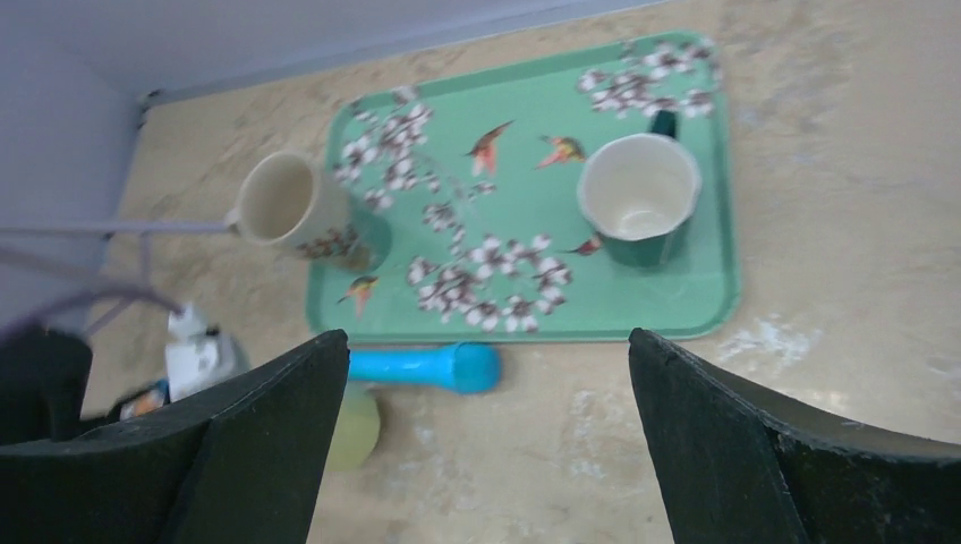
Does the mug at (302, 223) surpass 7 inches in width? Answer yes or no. no
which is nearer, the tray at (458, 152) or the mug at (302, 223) the mug
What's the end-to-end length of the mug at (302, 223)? 6.1 inches
